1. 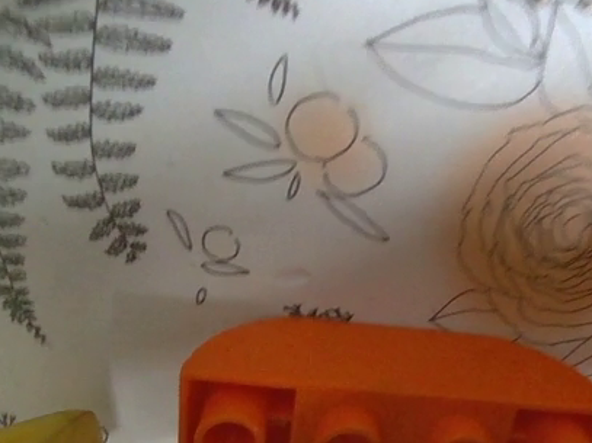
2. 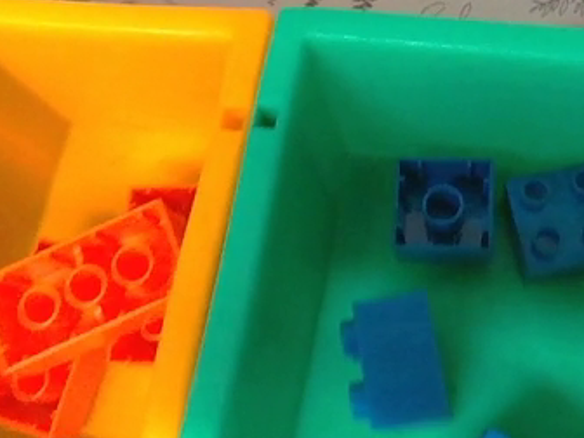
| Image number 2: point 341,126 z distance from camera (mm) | 225 |
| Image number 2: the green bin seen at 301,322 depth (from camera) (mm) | 214 |
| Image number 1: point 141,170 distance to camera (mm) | 89 |
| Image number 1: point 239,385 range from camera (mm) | 83 |
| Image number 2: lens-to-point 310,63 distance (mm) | 190 |
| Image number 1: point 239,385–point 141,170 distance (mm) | 36 |
